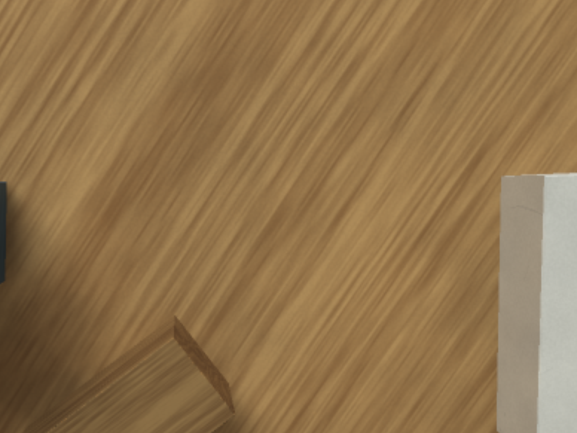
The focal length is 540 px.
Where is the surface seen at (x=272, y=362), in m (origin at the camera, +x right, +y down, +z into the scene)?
(-0.006, 0.051, 0.187)

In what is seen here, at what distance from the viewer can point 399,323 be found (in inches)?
7.67

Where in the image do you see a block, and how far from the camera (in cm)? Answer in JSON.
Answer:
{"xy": [128, 424], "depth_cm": 15.3}

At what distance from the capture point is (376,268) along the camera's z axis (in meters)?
0.192

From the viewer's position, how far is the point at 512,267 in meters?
0.192

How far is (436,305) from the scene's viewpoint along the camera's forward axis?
0.646ft

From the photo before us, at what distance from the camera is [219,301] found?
0.182 meters

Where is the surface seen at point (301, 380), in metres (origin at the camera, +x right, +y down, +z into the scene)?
(0.004, 0.057, 0.190)

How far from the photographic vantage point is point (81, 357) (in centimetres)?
17.5

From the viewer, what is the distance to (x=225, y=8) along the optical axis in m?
0.176

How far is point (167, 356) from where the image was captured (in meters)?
0.154
